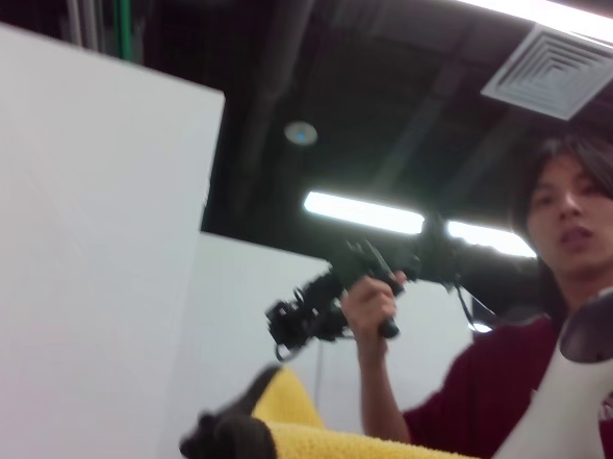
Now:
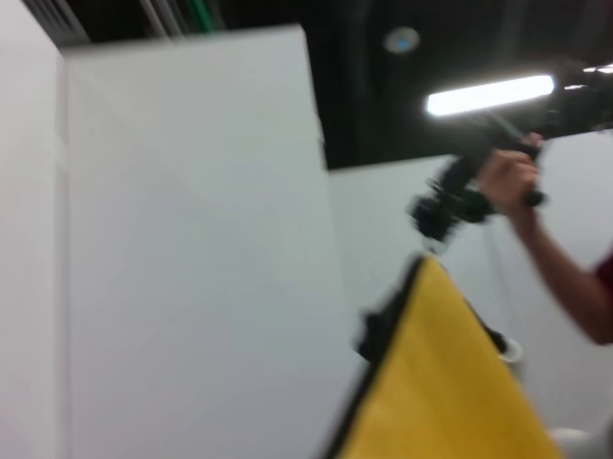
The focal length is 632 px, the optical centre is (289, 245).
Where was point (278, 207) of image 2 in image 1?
[141, 258]
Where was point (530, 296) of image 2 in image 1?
[343, 416]
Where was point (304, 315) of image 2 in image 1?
[127, 379]
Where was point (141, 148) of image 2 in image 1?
[16, 145]
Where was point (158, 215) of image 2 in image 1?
[8, 222]
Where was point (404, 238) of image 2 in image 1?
[247, 322]
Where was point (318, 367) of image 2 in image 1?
[123, 440]
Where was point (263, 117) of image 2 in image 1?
[159, 163]
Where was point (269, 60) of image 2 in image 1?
[183, 112]
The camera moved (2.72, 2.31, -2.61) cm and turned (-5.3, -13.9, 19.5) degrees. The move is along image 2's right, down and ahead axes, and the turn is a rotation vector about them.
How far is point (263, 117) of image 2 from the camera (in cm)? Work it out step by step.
Match in image 1: (159, 163)
Lens distortion: small
With the camera's turn undone = (159, 163) rotated by (5.3, 13.9, -19.5) degrees = (281, 129)
Parallax in x = 281 - 263 = 18 px
Pixels from centre = 281 - 289 = -8 px
Depth = (focal length * move right - pixels from centre * move ahead) / parallax = (632 * 2.72 - (-8) * (-2.61)) / 18 = (1719.04 - 20.88) / 18 = 1698.16 / 18 = 94.3 cm
